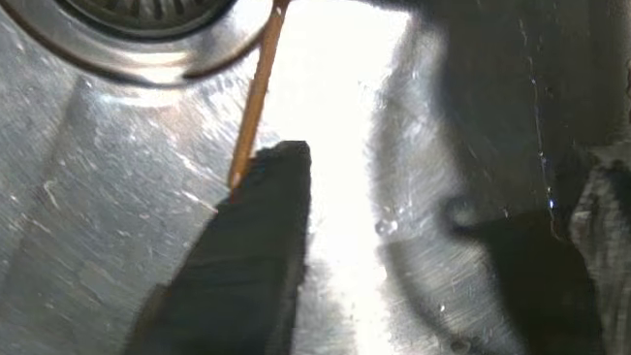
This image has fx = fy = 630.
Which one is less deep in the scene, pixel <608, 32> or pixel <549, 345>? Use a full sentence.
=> Depth-wise, of pixel <608, 32> and pixel <549, 345>, the nearer is pixel <608, 32>.
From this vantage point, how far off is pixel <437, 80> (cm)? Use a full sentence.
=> Pixel <437, 80> has a depth from the camera of 26.1cm.
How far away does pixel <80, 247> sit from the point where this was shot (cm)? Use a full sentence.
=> Pixel <80, 247> appears at a camera distance of 29.4cm.
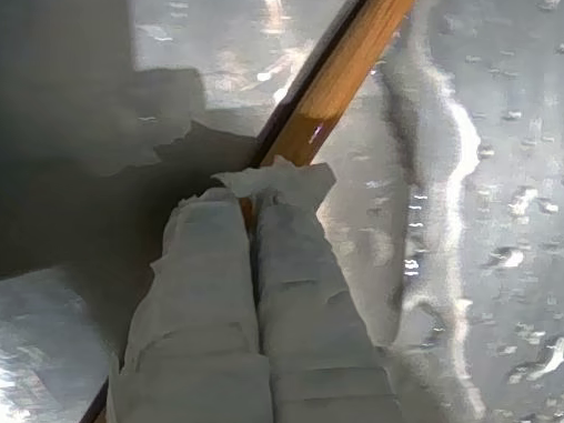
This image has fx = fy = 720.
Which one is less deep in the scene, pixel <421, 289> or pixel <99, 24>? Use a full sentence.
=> Depth-wise, of pixel <421, 289> and pixel <99, 24>, the nearer is pixel <99, 24>.
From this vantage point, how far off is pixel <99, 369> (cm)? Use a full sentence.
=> Pixel <99, 369> has a depth from the camera of 13.6cm.
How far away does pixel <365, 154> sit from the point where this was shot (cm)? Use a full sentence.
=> Pixel <365, 154> appears at a camera distance of 14.8cm.
